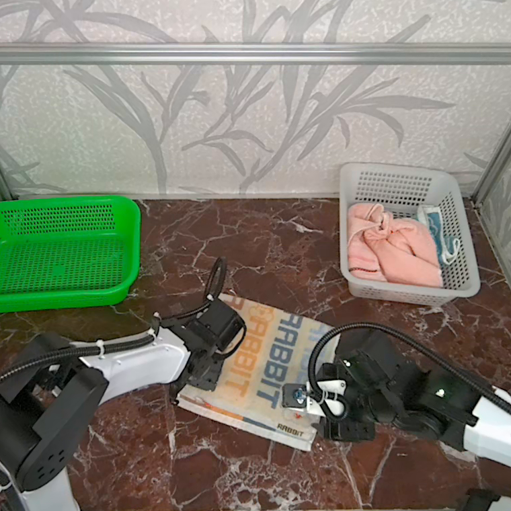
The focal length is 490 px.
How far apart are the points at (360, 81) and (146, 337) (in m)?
0.745
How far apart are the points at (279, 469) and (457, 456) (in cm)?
30.7
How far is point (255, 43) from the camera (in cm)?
97.8
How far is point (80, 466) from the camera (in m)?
0.836
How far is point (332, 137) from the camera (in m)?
1.158
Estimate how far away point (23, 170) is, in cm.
121.8
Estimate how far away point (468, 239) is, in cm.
102.7
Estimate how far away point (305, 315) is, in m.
1.024
